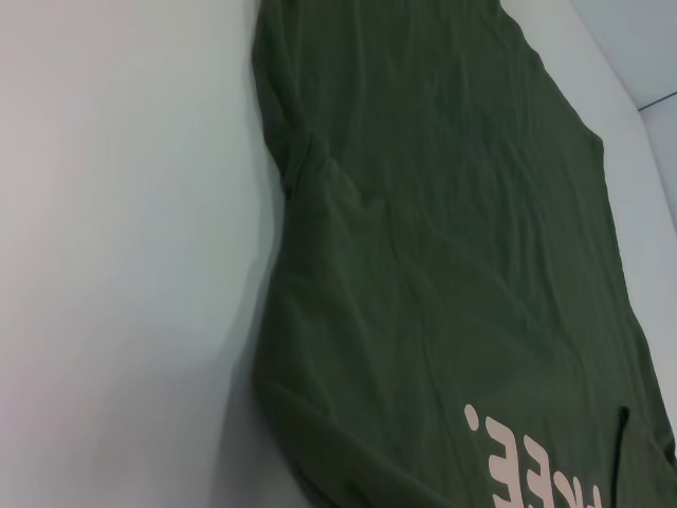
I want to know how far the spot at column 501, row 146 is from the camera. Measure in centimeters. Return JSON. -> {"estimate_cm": 50.6}
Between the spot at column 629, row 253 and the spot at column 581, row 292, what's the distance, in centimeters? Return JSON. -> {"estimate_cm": 23.3}
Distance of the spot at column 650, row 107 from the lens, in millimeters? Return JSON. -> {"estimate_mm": 1123}
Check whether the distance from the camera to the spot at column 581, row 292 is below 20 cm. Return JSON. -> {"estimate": false}
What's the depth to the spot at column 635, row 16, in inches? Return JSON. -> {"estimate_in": 38.4}
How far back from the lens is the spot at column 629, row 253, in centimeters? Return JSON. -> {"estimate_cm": 72.3}
